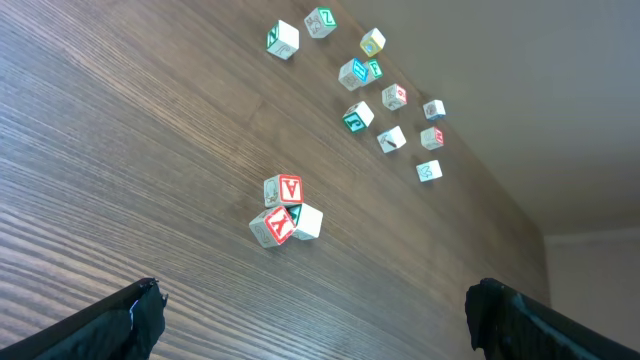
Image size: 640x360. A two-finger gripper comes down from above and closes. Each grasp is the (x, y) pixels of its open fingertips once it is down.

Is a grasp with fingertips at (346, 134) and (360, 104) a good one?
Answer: Yes

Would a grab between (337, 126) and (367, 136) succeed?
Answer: No

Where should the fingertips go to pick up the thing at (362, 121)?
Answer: [[342, 105], [364, 131]]

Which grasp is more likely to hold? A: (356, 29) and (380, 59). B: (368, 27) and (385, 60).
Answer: A

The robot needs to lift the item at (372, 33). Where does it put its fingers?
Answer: [[359, 33], [378, 56]]

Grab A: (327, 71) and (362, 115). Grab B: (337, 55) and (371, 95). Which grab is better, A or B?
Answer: B

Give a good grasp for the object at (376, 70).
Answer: [[347, 59], [363, 92]]

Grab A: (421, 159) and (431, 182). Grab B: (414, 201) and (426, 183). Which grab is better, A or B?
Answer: A

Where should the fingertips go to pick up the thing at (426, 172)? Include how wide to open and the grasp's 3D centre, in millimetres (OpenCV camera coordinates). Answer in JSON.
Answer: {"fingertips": [[425, 190], [427, 156]], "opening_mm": 70, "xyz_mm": [187, -14, 576]}

